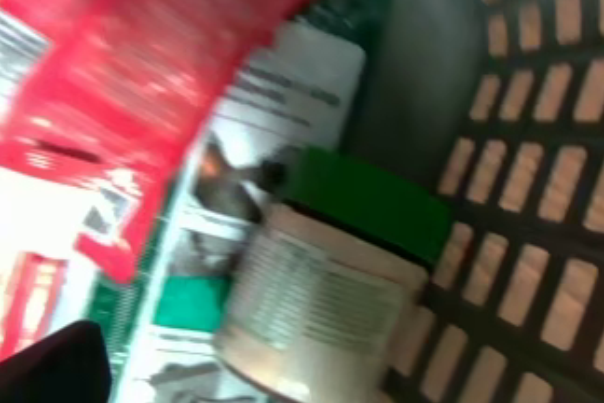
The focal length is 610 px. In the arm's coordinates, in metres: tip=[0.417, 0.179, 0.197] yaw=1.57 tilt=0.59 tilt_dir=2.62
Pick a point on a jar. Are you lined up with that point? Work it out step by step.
Jar: pixel (345, 247)
Spot straight below the gripper: (255, 249)
Error right in the image ≈ 0.028 m
Error up in the image ≈ 0.003 m
Image right, in the arm's axes = (cos(yaw), sin(yaw)) = (cos(1.57), sin(1.57)) = (0.001, 1.000)
Image up, in the arm's axes = (-sin(yaw), cos(yaw)) = (-1.000, 0.001)
Move = error right · image right + error up · image up = 0.028 · (0.001, 1.000) + 0.003 · (-1.000, 0.001) = (-0.003, 0.028) m
New position = tip + move = (0.417, 0.179) + (-0.003, 0.028) = (0.414, 0.207) m
Length of the move = √((-0.003)² + 0.028²) = 0.028 m
Lined up (within 0.02 m)? 0.028 ≥ 0.02, so no
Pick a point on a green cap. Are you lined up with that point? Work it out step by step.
Green cap: pixel (351, 191)
Spot straight below the gripper: (255, 249)
Error right in the image ≈ 0.032 m
Error up in the image ≈ 0.022 m
Image right, in the arm's axes = (cos(yaw), sin(yaw)) = (cos(1.57), sin(1.57)) = (0.001, 1.000)
Image up, in the arm's axes = (-sin(yaw), cos(yaw)) = (-1.000, 0.001)
Move = error right · image right + error up · image up = 0.032 · (0.001, 1.000) + 0.022 · (-1.000, 0.001) = (-0.022, 0.032) m
New position = tip + move = (0.417, 0.179) + (-0.022, 0.032) = (0.395, 0.211) m
Length of the move = √((-0.022)² + 0.032²) = 0.039 m
Lined up (within 0.02 m)? 0.039 ≥ 0.02, so no
